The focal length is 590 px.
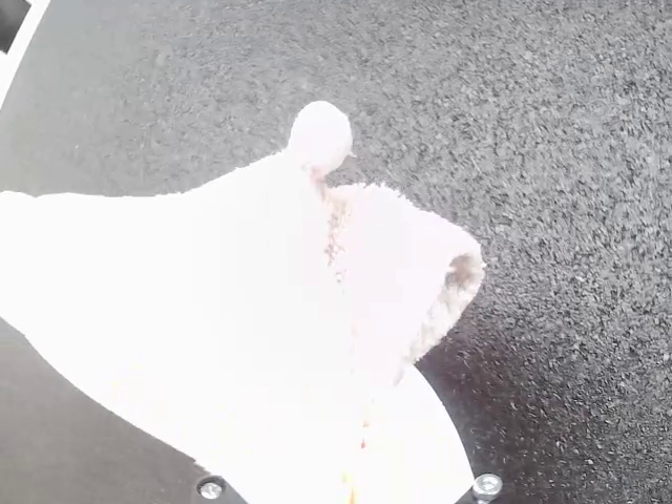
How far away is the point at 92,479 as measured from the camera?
26.7 centimetres

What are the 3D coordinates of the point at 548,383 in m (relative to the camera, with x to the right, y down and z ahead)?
(0.058, 0.034, 0.151)

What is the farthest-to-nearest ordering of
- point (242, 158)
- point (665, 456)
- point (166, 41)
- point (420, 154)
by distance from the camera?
point (166, 41), point (242, 158), point (420, 154), point (665, 456)

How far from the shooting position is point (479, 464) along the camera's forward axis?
0.514 ft

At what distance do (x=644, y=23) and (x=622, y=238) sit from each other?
78mm

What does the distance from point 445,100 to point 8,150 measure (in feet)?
1.59

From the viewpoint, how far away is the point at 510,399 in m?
0.16

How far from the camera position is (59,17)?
527 millimetres

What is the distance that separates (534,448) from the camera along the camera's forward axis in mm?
149

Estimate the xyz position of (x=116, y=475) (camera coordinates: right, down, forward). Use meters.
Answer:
(-0.115, 0.108, 0.255)

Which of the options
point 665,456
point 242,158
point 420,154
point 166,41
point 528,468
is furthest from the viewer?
point 166,41

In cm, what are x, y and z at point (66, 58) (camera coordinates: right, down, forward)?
(-25.9, -19.2, 45.1)

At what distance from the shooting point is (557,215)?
16.2cm

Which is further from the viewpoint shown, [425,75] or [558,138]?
[425,75]

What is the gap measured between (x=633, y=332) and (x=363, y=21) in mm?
167

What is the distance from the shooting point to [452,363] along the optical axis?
17.1 cm

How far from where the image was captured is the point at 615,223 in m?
0.15

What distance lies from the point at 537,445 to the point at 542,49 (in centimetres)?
12.8

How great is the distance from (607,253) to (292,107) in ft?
0.48

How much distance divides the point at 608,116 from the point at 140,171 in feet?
0.80

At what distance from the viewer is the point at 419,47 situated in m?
0.21

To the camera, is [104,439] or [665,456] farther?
[104,439]
